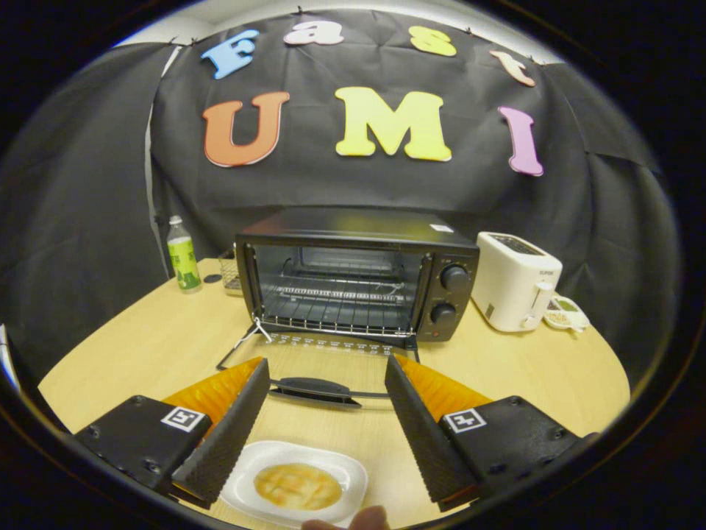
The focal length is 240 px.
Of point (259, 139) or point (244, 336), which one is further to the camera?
point (259, 139)

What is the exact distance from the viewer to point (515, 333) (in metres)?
0.38

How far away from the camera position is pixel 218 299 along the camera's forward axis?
1.566ft

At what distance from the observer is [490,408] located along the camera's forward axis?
0.07 meters

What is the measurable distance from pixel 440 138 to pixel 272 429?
867 mm

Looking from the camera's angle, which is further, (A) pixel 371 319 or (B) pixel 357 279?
(B) pixel 357 279

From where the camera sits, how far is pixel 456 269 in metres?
0.29

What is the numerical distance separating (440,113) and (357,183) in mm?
408

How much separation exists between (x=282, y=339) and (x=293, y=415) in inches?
6.44

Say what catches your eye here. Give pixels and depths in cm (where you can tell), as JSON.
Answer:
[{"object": "round golden pastry", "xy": [297, 486]}, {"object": "green label", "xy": [182, 254], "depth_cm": 44.7}, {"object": "round pale wooden table", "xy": [148, 346], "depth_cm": 29.7}, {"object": "white rectangular plate", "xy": [245, 479]}, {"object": "white pop-up toaster", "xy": [515, 281], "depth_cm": 34.6}, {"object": "black toaster oven", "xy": [357, 274], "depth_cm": 53.3}]

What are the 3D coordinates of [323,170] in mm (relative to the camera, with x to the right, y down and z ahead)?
(-81, -318, 650)

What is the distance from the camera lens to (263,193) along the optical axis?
66.3cm

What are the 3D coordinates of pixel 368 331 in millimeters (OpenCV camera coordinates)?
(25, 116, 354)

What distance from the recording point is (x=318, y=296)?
0.43 meters

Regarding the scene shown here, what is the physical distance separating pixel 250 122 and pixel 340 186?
1.323 feet

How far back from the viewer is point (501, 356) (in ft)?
1.07

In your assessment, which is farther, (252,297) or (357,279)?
(357,279)

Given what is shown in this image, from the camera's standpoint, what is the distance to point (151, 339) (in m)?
0.32
